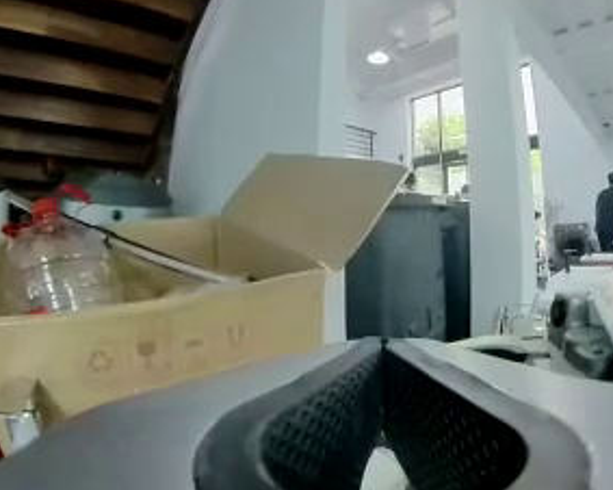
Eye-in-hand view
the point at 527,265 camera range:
1.2 m.
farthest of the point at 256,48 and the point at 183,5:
The point at 183,5.
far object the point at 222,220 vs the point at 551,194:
The point at 551,194.
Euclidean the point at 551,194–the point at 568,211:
0.5 m.
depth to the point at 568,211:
4.8 m.
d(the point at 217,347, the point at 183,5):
1.7 m.
